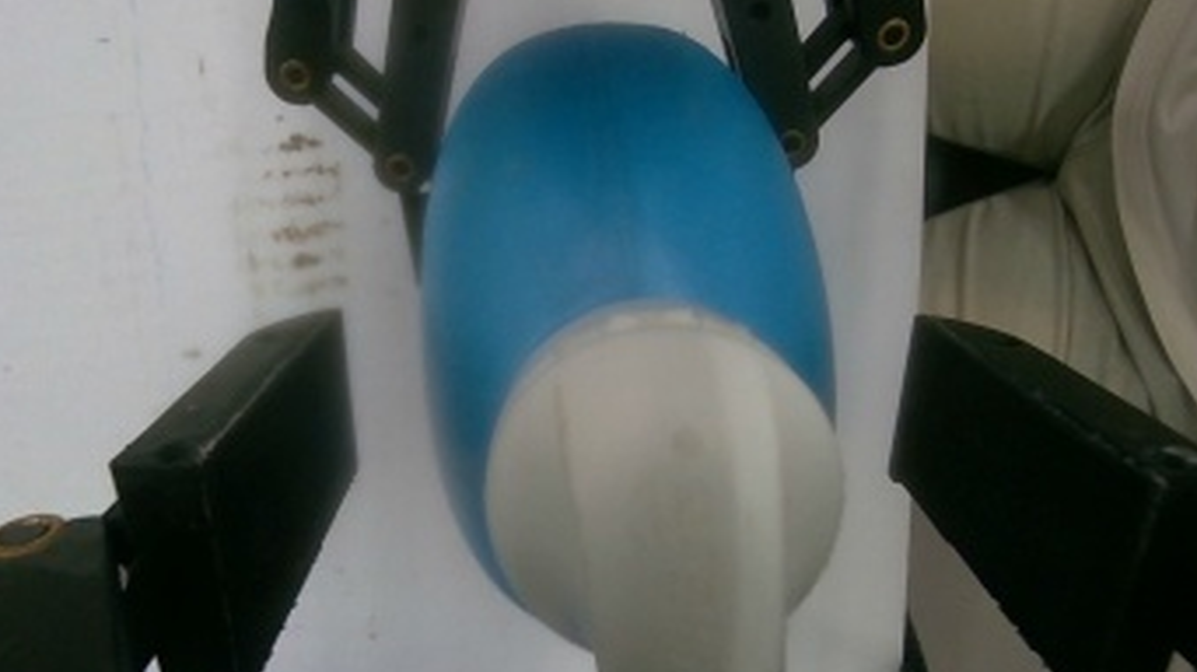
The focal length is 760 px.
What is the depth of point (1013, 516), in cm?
8.2
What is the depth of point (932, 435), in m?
0.096
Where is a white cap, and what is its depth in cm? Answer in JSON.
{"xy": [666, 470], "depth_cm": 6.5}
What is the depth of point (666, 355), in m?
0.070
